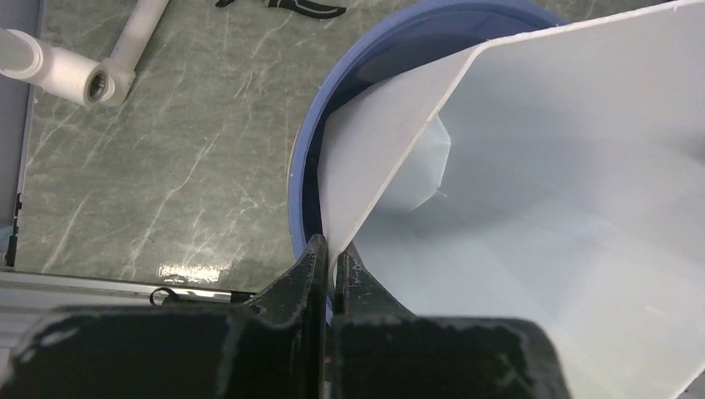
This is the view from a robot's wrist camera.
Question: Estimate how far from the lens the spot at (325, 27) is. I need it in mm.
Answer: 473mm

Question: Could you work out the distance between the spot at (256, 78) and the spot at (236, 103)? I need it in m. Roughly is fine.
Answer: 0.04m

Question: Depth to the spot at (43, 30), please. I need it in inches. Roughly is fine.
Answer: 16in

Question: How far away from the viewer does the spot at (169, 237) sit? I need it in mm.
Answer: 453mm

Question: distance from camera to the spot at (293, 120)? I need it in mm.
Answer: 475mm

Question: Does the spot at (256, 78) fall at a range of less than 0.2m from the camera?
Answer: no

